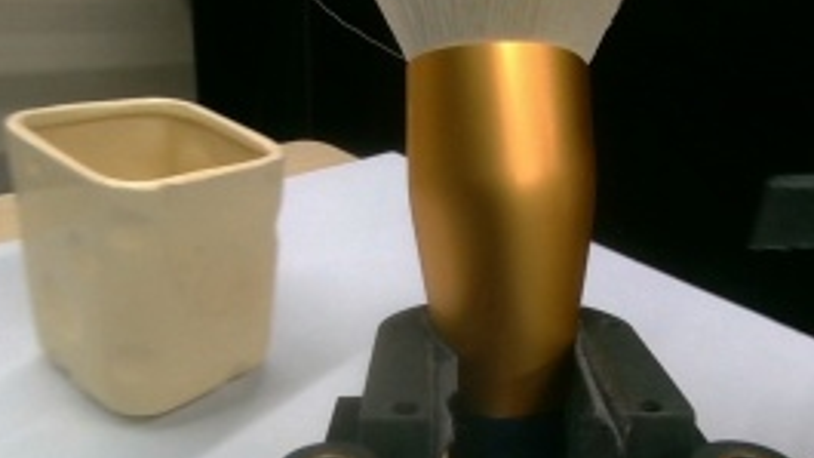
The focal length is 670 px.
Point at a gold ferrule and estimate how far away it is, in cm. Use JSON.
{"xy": [502, 142], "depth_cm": 7.4}
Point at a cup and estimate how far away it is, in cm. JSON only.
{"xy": [167, 189], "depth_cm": 22.5}
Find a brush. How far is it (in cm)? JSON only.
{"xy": [496, 16], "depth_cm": 7.3}
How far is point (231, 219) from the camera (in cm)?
25.4
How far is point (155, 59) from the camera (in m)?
1.596
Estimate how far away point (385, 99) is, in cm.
121.8
